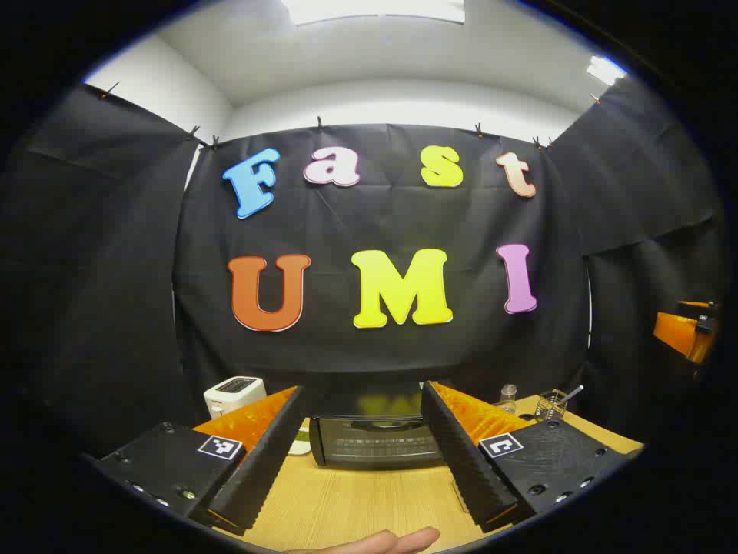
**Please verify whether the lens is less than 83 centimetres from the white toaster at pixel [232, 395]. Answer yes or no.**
Yes.

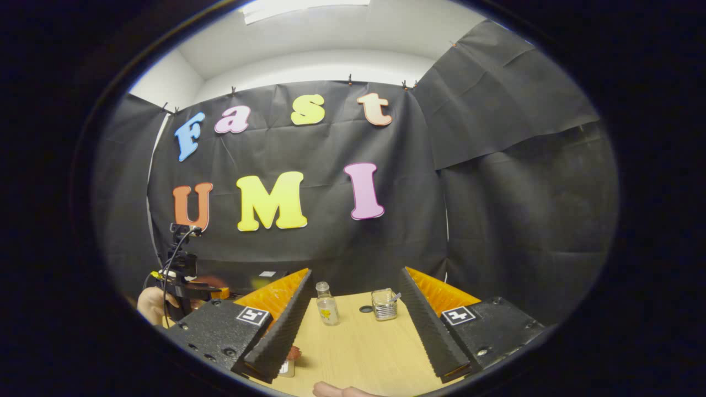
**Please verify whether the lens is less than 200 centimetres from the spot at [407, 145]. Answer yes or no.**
Yes.

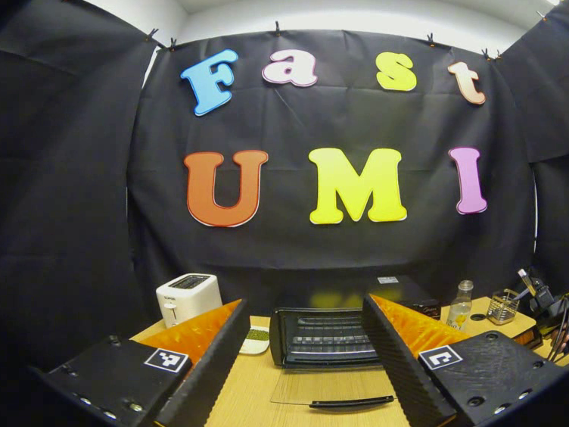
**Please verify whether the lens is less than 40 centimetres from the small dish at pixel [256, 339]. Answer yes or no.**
No.

